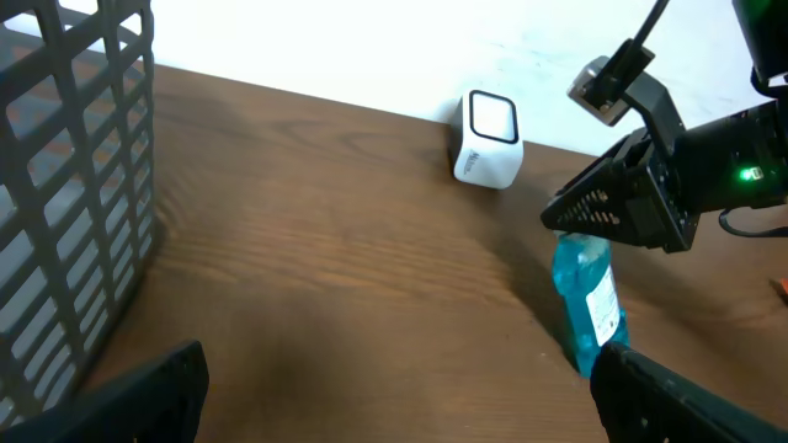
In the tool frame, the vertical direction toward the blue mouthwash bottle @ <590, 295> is down.
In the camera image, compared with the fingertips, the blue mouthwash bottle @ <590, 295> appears higher.
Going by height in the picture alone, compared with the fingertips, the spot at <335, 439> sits lower.
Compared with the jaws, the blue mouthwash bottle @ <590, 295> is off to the right.
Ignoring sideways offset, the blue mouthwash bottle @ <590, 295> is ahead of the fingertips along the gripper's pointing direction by 21 cm.
